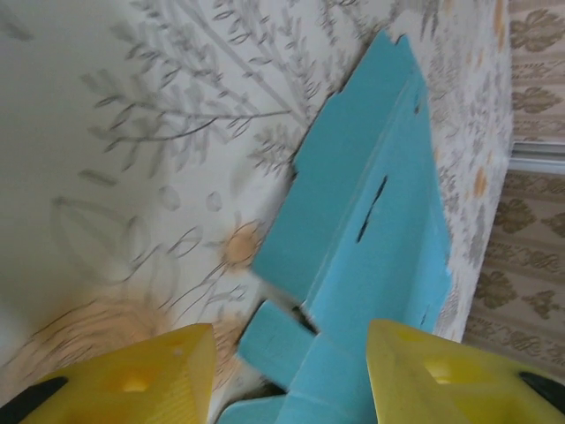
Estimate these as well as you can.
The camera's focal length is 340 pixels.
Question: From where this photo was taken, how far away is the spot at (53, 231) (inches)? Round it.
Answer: 3 inches

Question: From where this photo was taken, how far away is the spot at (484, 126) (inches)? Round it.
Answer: 15 inches

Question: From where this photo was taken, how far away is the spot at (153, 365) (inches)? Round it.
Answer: 3 inches

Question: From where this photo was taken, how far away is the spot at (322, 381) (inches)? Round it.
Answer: 7 inches

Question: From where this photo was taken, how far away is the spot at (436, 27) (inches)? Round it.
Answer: 9 inches

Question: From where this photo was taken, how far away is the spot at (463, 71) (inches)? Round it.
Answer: 11 inches

